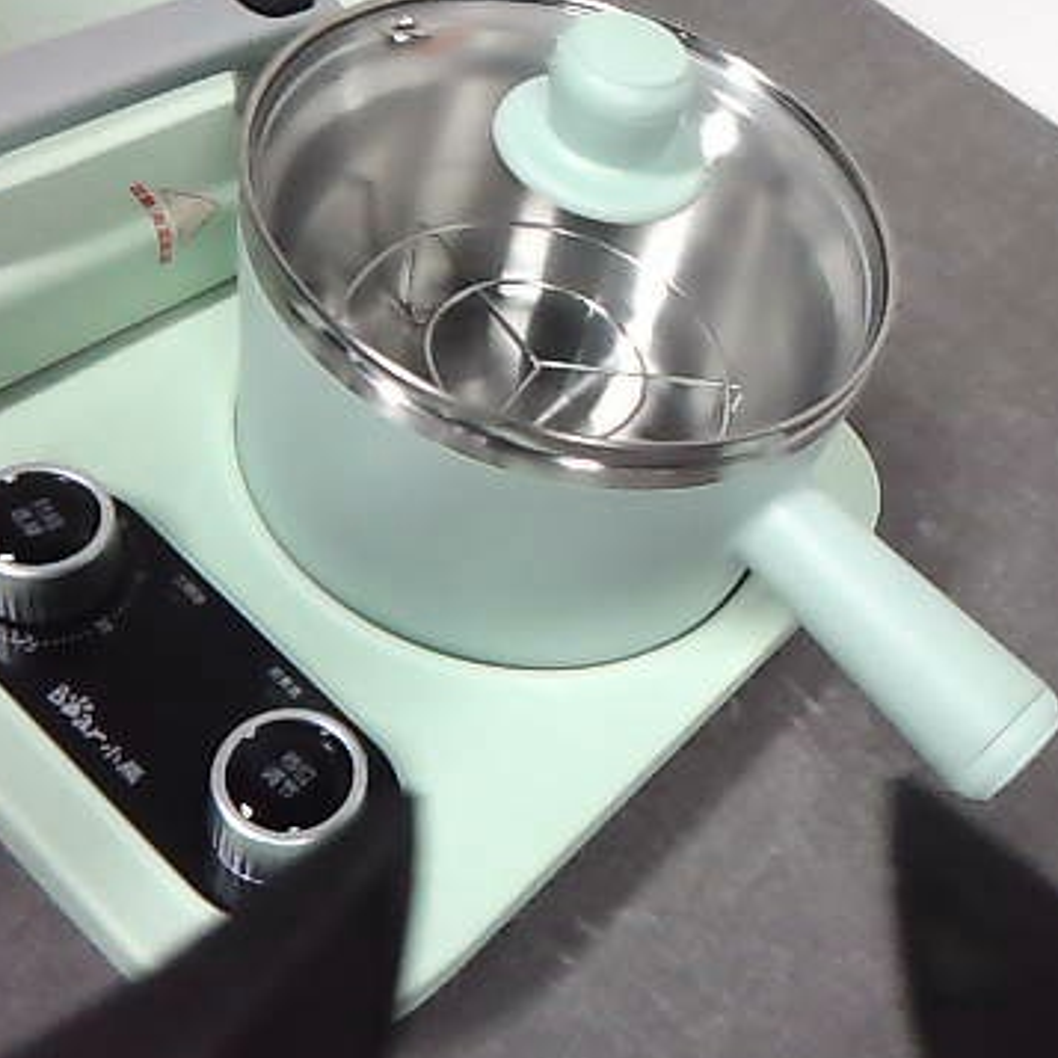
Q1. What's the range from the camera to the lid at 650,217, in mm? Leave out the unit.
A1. 293

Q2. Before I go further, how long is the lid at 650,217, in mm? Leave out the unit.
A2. 152

